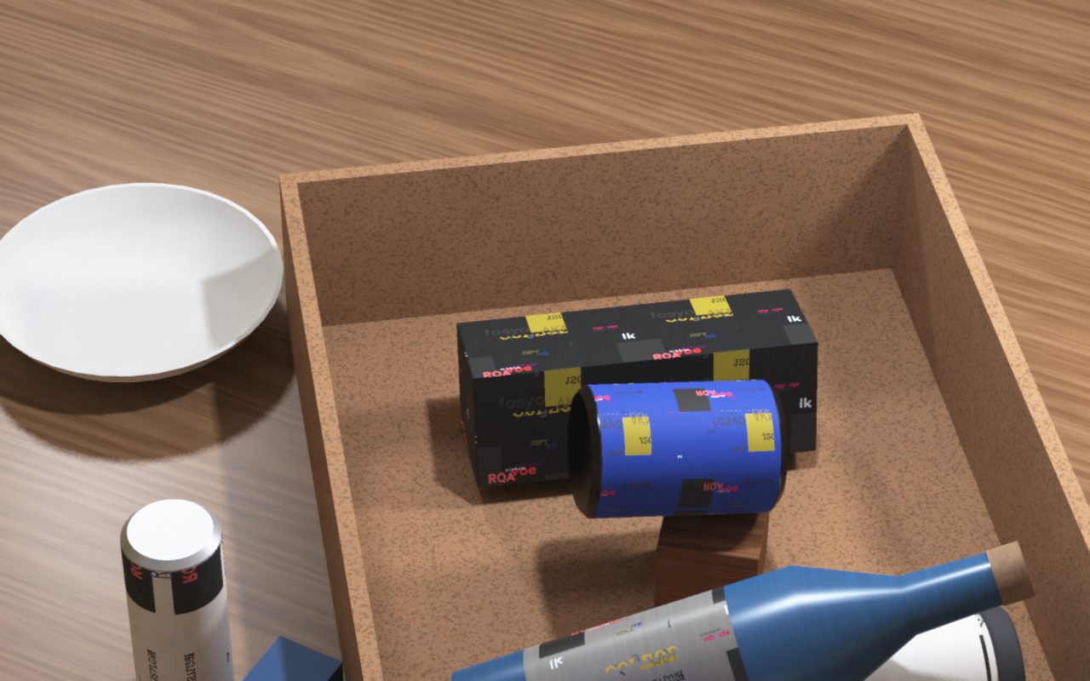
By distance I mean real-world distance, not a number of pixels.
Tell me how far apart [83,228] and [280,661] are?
42.4 cm

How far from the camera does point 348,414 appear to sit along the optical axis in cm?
185.6

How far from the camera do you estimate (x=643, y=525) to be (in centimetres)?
178.6

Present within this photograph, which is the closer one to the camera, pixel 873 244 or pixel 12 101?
pixel 873 244

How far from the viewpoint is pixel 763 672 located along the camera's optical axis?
154.3cm

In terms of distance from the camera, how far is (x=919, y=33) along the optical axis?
2166 mm

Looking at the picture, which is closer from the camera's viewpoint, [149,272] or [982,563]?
[982,563]

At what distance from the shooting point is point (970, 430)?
1.82 meters

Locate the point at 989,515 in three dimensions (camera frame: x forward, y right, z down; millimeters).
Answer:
(1795, 262, 103)

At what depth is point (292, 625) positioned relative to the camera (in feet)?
5.67

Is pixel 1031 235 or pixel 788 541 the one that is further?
pixel 1031 235

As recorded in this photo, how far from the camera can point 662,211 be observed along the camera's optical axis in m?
1.90

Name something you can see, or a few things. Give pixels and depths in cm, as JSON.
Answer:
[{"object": "can", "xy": [677, 449], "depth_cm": 165.4}, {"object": "bottle", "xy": [775, 626], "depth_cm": 154.4}]

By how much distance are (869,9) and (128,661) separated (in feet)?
2.60

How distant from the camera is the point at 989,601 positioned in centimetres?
155.6

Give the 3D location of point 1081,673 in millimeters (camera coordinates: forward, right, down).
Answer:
(1645, 290, 180)

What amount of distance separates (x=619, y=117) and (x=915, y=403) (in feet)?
1.12

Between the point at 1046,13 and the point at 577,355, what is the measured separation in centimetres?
59.0
